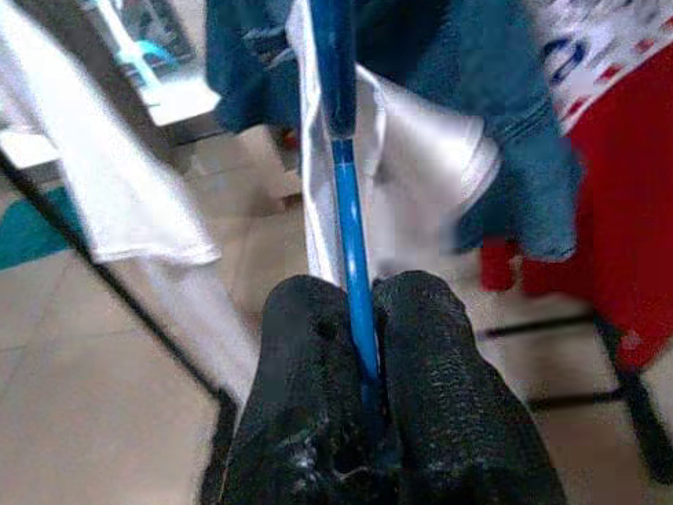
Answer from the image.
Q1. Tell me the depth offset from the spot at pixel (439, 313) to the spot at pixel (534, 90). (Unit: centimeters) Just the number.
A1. 32.5

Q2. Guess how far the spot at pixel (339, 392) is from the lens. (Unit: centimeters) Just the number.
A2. 6.5

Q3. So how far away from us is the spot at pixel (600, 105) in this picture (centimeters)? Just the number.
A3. 52.1

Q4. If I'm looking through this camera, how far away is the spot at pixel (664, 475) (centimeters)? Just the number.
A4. 78.3

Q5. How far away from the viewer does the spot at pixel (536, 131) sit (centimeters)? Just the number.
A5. 41.9

